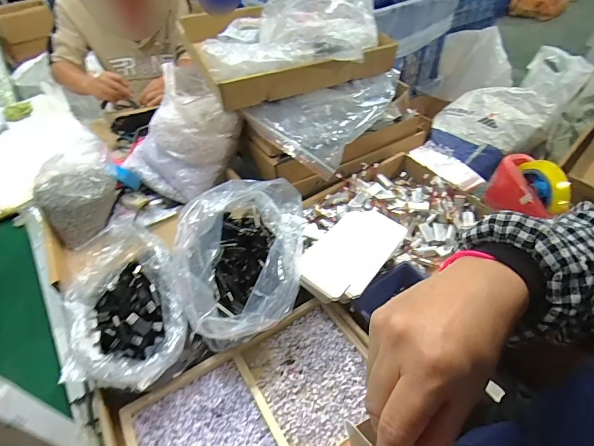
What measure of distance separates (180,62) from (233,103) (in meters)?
0.730

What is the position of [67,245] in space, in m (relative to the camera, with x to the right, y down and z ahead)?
(-0.455, 0.044, 0.698)

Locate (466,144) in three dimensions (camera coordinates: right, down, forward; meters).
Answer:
(0.656, -0.301, 1.353)

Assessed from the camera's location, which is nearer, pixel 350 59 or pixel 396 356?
pixel 396 356

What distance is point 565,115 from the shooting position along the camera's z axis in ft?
4.187

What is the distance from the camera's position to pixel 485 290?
211 millimetres

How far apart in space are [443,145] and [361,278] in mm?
1071

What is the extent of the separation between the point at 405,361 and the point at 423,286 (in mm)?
58

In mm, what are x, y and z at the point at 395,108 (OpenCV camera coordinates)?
(206, -238, 732)

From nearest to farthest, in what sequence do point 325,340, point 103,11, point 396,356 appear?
1. point 396,356
2. point 325,340
3. point 103,11

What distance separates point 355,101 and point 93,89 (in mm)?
821

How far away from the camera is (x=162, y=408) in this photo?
0.473 meters

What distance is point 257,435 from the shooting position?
1.455 feet

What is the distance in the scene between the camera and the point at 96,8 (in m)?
1.196

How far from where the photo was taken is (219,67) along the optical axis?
680mm

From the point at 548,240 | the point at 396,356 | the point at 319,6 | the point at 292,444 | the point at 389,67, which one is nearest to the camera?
the point at 396,356

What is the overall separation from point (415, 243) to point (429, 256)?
0.032 metres

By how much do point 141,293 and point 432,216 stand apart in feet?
1.721

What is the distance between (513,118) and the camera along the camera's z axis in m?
1.312

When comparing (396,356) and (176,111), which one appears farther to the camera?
(176,111)

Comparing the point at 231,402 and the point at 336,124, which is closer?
the point at 231,402

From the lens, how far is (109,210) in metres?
0.726

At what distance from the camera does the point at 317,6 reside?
66.4 centimetres
